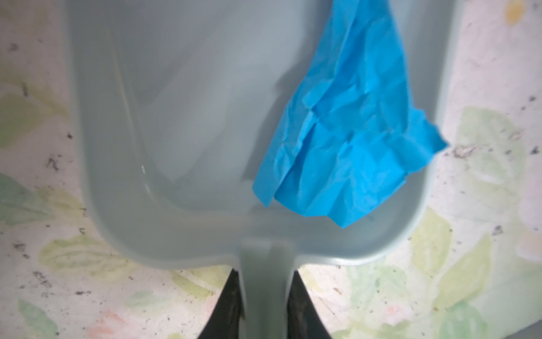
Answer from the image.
**What's the z-distance of the spot at 43,231 from the camera? Reply in plain English.**
Looks like 10.1 centimeters.

**What's the z-distance of the spot at 216,79 from the camera? Reply in plain English.**
The spot at 216,79 sits about 7.9 centimeters away.

**Guess how far the spot at 431,283 is from the lens. Reply in plain English.**
Roughly 11.1 centimeters.

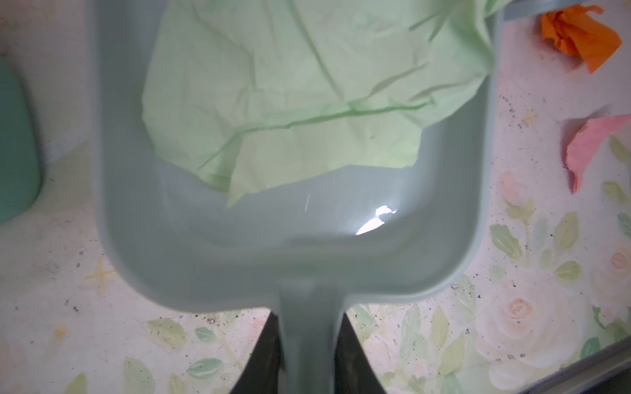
**What's the z-distance of the spot at 219,380 from the camera? Reply in plain English.**
Looks like 23.5 centimeters.

**What's the z-distance of the spot at 565,356 from the camera? Reply in plain English.**
The spot at 565,356 sits about 26.9 centimeters away.

**Guess how far the spot at 351,350 is from the lens. Reply in plain English.**
Roughly 7.0 centimeters.

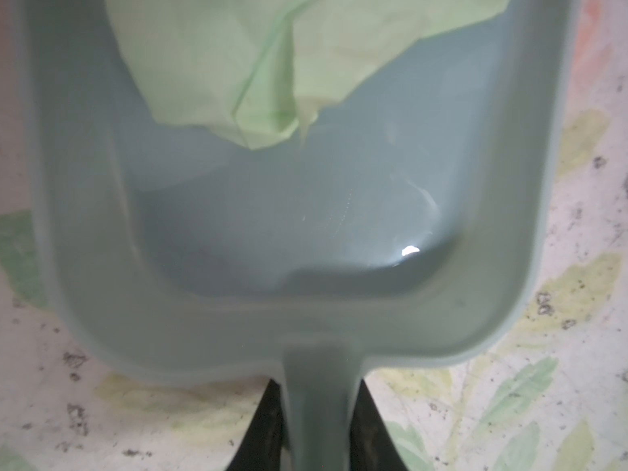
**What's the z-distance of the spot at 419,135 from the camera? Reply in plain English.**
Looks like 8.0 centimeters.

**What's the z-distance of the spot at 377,457 from the camera? Reply in plain English.**
The spot at 377,457 sits about 6.3 centimeters away.

**Guess how far the spot at 416,396 is from the lens. Reply in plain English.**
Roughly 11.3 centimeters.

